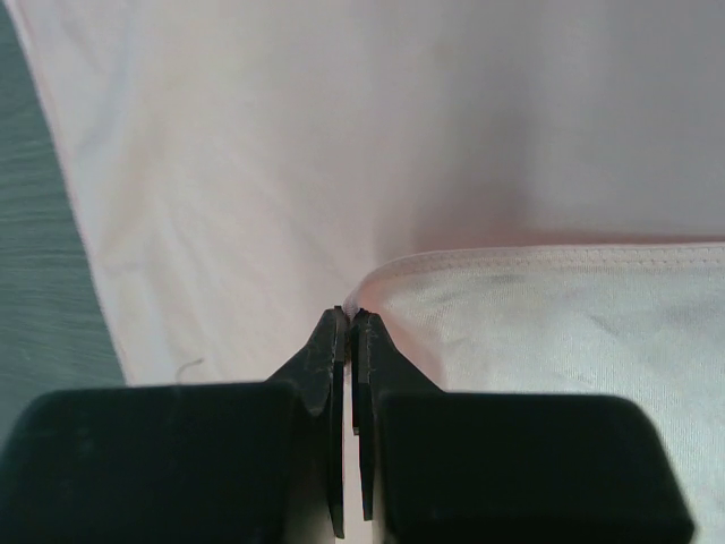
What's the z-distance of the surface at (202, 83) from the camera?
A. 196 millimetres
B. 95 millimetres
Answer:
A. 196 millimetres
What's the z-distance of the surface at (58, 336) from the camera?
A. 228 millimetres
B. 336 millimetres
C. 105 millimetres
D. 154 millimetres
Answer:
B. 336 millimetres
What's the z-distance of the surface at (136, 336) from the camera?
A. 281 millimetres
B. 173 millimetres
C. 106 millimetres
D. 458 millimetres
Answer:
A. 281 millimetres
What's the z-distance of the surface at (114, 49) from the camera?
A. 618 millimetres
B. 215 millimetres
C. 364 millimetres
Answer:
B. 215 millimetres
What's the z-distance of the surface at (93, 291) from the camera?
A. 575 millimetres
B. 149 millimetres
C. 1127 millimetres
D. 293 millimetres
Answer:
D. 293 millimetres
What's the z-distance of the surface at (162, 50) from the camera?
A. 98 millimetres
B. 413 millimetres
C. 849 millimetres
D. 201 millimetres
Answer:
D. 201 millimetres
